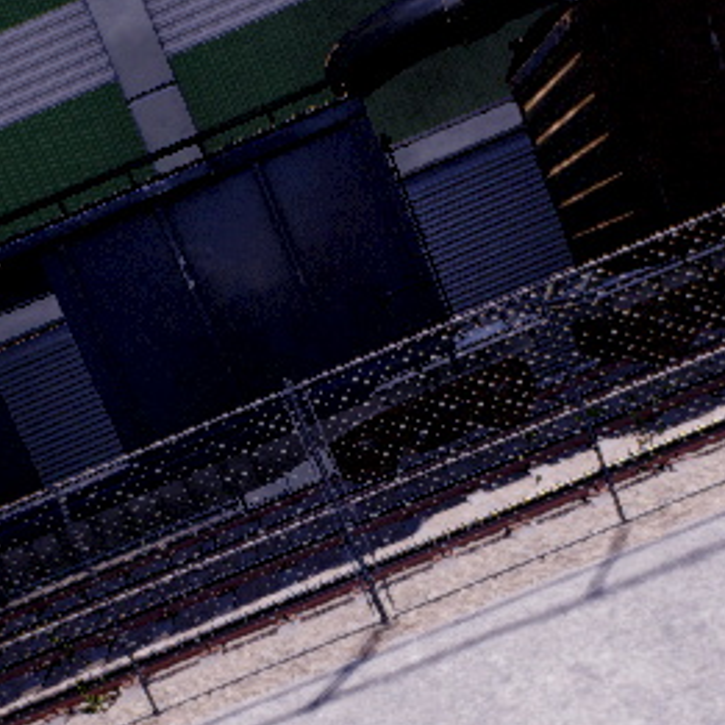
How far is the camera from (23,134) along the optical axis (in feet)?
53.3

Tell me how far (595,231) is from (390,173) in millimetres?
3703

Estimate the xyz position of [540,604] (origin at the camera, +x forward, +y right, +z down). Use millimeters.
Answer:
(6449, 1293, 1797)

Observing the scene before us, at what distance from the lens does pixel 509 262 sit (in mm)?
17326

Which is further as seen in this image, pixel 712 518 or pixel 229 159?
pixel 229 159

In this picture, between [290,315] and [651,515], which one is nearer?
[651,515]

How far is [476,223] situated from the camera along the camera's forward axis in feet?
56.6

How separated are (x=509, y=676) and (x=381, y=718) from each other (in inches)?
34.8

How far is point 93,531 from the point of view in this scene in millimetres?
11445

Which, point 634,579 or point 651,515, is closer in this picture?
point 634,579

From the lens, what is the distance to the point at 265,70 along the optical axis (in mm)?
16661

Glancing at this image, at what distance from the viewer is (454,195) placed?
17221 millimetres

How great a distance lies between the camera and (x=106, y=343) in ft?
37.2

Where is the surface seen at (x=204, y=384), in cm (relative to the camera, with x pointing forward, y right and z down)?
(1147, -208, 33)

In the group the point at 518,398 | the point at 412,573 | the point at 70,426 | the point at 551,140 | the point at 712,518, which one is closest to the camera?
the point at 712,518

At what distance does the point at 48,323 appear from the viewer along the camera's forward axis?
636 inches

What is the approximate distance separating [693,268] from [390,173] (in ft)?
13.8

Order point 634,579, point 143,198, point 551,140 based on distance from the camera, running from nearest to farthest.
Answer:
point 634,579
point 143,198
point 551,140

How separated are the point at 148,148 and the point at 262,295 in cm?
610

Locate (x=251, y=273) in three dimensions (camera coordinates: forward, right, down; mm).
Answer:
(11529, -1453, -1080)

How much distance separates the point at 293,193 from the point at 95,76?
22.4ft

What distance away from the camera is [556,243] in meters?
17.4

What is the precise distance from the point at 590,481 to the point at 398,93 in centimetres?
1059
